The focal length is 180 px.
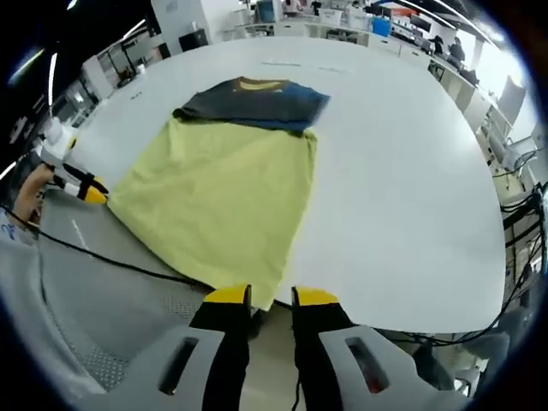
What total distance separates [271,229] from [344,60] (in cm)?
63.9

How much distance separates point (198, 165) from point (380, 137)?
297mm

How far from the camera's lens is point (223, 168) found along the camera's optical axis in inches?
9.60

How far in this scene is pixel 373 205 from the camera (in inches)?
7.71

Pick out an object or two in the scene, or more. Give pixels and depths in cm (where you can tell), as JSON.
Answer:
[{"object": "thin black cable", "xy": [111, 262]}, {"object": "white round-cornered table", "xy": [412, 198], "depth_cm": 19.0}, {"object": "dark blue-grey flat sheet", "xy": [253, 103], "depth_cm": 31.8}]

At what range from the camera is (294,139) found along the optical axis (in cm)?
25.5

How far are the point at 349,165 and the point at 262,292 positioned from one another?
0.192m

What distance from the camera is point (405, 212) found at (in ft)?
0.602

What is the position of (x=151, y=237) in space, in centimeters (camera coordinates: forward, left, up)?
(21.7, 16.9, -4.4)

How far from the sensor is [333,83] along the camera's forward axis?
34.5 cm

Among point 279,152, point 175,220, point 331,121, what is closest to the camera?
point 175,220

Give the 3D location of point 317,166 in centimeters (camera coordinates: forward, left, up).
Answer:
(23.1, -6.2, 5.3)

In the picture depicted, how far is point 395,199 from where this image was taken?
194 millimetres

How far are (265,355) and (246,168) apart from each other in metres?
0.231

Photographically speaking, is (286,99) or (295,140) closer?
(295,140)

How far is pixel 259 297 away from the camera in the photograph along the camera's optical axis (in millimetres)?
157

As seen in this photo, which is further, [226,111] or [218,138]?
[226,111]

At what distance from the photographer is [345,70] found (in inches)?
15.26
